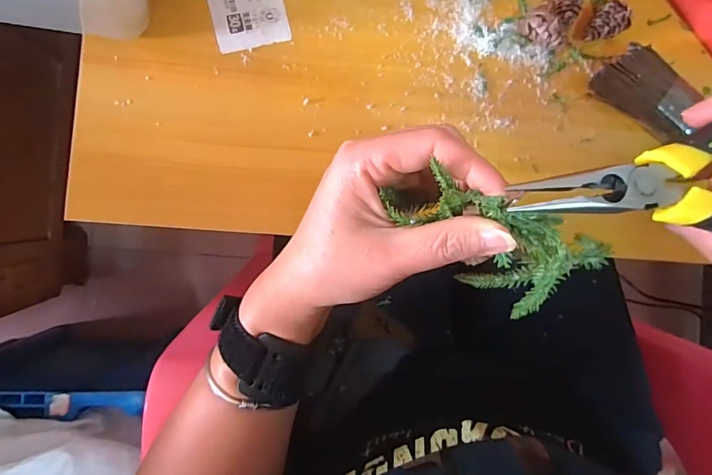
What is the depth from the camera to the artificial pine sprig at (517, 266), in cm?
18.8
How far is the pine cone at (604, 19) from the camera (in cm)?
31.6
